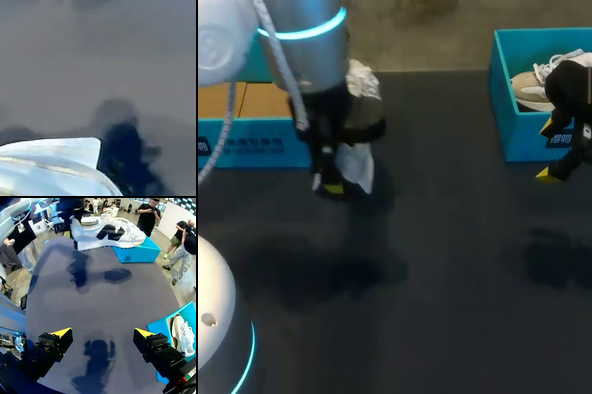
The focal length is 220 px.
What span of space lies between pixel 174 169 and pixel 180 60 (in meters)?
0.191

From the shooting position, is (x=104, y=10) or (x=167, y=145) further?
(x=104, y=10)

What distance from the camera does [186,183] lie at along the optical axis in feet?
1.043

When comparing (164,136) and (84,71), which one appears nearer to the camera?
(164,136)

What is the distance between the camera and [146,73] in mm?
360

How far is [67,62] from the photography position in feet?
1.236

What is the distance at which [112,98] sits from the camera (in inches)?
14.05

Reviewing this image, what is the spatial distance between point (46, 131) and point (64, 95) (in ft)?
0.222

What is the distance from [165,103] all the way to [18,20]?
333mm

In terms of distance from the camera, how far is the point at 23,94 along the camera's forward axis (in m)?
0.373

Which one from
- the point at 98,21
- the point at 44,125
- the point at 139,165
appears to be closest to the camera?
the point at 139,165

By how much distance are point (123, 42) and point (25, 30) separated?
7.64 inches

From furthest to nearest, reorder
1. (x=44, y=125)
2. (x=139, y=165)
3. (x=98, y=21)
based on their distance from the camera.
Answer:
(x=98, y=21) > (x=44, y=125) > (x=139, y=165)

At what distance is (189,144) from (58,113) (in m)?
0.228

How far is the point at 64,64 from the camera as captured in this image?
14.82 inches

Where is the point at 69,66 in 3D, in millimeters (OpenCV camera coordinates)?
(-51, -56, 375)

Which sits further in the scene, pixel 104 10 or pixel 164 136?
pixel 104 10

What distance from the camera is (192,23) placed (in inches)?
14.66

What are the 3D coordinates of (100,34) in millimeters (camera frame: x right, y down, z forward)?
(1, -115, 382)

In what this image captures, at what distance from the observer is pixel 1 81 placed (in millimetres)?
383

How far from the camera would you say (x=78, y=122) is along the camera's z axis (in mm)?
354

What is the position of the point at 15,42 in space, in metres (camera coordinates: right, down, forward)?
(-0.165, -0.112, 0.396)

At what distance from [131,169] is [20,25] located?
34.6cm
